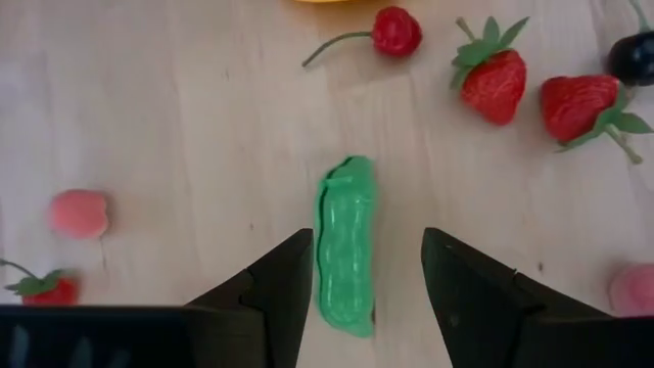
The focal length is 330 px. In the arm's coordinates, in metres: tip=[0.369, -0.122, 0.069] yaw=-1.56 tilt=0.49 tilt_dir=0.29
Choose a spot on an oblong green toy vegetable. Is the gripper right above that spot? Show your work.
Oblong green toy vegetable: pixel (345, 245)
Going straight down, the gripper lands at: (366, 239)
Error right in the image ≈ -0.010 m
Error up in the image ≈ -0.003 m
Image right, in the arm's axes = (cos(yaw), sin(yaw)) = (cos(-1.56), sin(-1.56)) = (0.011, -1.000)
Image up, in the arm's axes = (-sin(yaw), cos(yaw)) = (1.000, 0.011)
Move = error right × image right + error up × image up = -0.010 × (0.011, -1.000) + (-0.003) × (1.000, 0.011) = (-0.003, 0.010) m
New position = tip + move = (0.369, -0.122) + (-0.003, 0.010) = (0.366, -0.112) m
Length of the move = √((-0.003)² + 0.010²) = 0.010 m
Lined up (within 0.02 m)? 0.010 < 0.02, so yes
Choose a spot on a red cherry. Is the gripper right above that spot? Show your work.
Red cherry: pixel (394, 29)
Going straight down, the gripper lands at: (366, 239)
Error right in the image ≈ 0.016 m
Error up in the image ≈ 0.106 m
Image right, in the arm's axes = (cos(yaw), sin(yaw)) = (cos(-1.56), sin(-1.56)) = (0.011, -1.000)
Image up, in the arm's axes = (-sin(yaw), cos(yaw)) = (1.000, 0.011)
Move = error right × image right + error up × image up = 0.016 × (0.011, -1.000) + 0.106 × (1.000, 0.011) = (0.106, -0.015) m
New position = tip + move = (0.369, -0.122) + (0.106, -0.015) = (0.475, -0.137) m
Length of the move = √(0.106² + (-0.015)²) = 0.107 m
Lined up (within 0.02 m)? 0.107 ≥ 0.02, so no
